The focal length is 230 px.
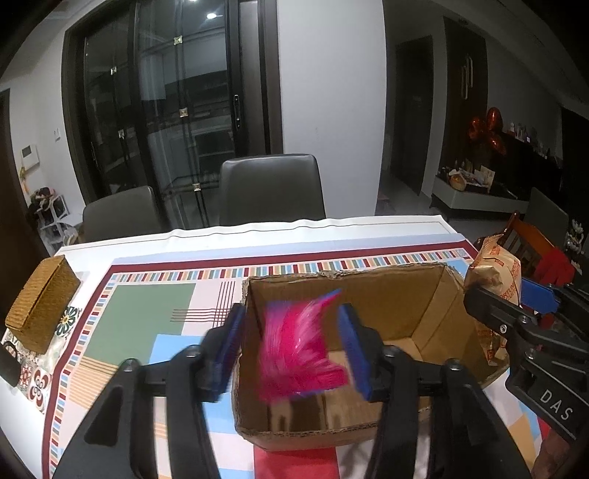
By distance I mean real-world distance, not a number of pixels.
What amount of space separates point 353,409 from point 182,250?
48.5 centimetres

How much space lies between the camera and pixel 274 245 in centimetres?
50.6

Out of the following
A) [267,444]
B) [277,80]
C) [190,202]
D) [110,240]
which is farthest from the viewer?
[190,202]

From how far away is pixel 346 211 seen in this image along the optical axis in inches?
55.68

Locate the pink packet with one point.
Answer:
(298, 354)

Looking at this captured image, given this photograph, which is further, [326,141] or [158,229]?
[326,141]

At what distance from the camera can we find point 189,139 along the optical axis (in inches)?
46.17

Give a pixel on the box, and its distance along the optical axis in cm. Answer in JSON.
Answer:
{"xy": [368, 291], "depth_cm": 23.1}

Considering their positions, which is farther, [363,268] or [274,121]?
[274,121]

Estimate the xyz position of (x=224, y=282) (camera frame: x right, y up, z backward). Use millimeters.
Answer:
(-131, -60, -420)

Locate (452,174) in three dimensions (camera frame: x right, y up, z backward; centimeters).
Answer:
(158.1, 74.6, -172.8)

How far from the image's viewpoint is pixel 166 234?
57.5 cm

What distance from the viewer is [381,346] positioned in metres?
0.078

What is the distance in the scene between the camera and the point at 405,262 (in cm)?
44.3

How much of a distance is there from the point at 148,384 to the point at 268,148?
1.292 meters

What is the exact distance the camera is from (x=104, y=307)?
35.5cm

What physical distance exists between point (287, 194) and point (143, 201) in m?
0.509

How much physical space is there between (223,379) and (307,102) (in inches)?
48.96

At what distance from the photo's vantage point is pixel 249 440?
0.365 feet
